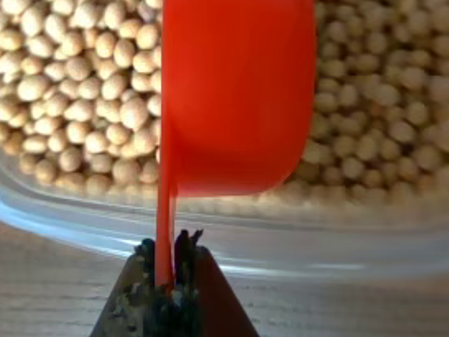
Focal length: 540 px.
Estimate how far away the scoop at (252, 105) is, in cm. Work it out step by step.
Actual size: about 2.8 cm
Opposite edges: (164, 102), (311, 108)
Apparent size = sqrt((311 - 164)^2 + (108 - 102)^2) = 147 px
Depth = focal length * actual size / apparent size = 540 * 2.8 / 147 = 10.3 cm
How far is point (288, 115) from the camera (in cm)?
9.9
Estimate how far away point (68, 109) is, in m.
0.154
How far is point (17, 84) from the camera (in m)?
0.156
